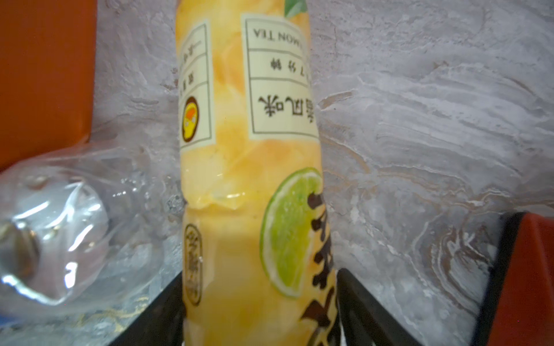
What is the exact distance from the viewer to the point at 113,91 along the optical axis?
0.400ft

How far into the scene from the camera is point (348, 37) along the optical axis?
133 millimetres

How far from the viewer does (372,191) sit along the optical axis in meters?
0.124

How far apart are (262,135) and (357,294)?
2.69 inches

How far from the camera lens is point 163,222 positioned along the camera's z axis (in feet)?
0.382

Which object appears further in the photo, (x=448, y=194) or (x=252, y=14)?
(x=448, y=194)

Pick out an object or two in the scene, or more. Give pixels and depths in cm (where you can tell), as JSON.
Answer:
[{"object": "crushed clear bottle", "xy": [60, 224]}, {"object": "yellow lemon tea bottle", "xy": [249, 167], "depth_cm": 6.2}]

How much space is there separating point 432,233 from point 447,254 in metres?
0.015

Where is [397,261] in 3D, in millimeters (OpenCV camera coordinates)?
(85, 54, 121)

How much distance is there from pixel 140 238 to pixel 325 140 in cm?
12.7

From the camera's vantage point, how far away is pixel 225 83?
0.065 metres

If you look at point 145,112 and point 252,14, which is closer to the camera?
point 252,14

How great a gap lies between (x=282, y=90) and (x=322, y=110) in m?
0.070

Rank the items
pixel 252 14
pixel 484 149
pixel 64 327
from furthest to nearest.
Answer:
pixel 484 149, pixel 64 327, pixel 252 14

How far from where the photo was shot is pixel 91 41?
120 millimetres

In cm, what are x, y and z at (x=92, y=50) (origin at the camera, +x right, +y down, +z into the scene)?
(-10.6, -7.1, 12.1)

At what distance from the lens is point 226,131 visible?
0.063 m

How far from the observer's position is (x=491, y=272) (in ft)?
0.405
